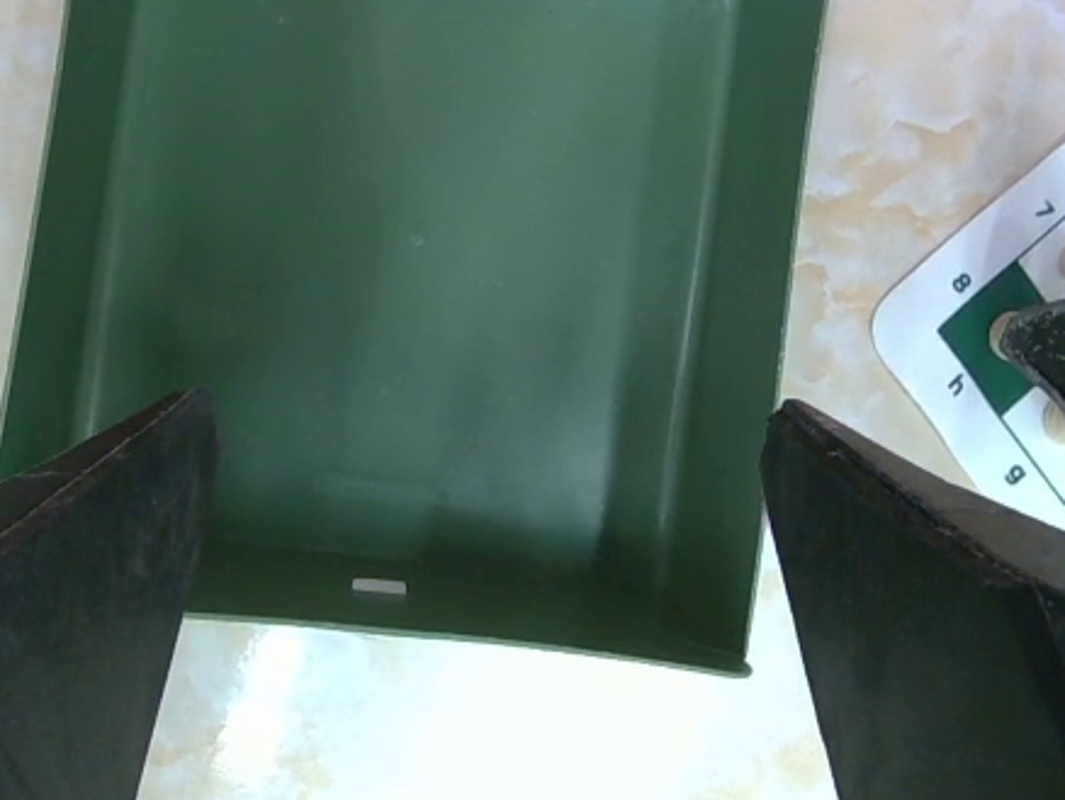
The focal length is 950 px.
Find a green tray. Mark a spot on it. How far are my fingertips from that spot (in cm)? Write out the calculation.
Where the fingertips would meet: at (482, 425), depth ≈ 14.9 cm
Green tray: at (434, 96), depth ≈ 28.4 cm
Forward = object depth - fingertip depth = 28.4 - 14.9 = 13.5 cm
Right of the fingertips ≈ -1.4 cm
Down from the fingertips ≈ -8.1 cm
Total distance = √(forward² + right² + down²) = √(13.5² + (-1.4)² + (-8.1)²) = 15.8 cm
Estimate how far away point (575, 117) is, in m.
0.290
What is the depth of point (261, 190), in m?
0.277
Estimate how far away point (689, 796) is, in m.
0.296
